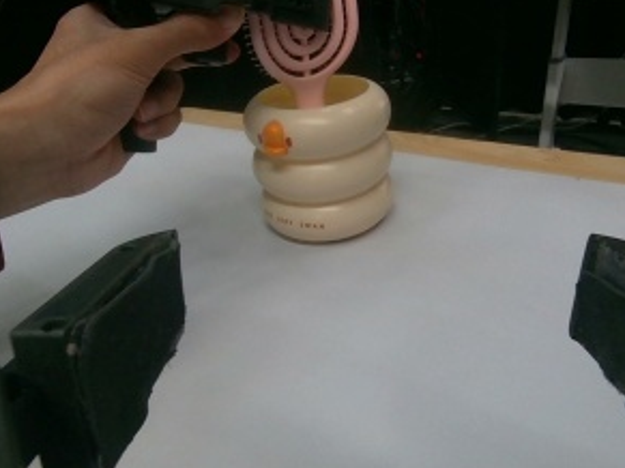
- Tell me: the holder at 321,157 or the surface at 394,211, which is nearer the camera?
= holder at 321,157
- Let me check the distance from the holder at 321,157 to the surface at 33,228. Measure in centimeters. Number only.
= 28.4
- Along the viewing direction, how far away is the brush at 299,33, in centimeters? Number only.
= 28.2
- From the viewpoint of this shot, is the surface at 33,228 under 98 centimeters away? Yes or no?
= yes
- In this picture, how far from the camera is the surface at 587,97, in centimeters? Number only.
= 149.0
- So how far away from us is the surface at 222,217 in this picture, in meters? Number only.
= 0.394
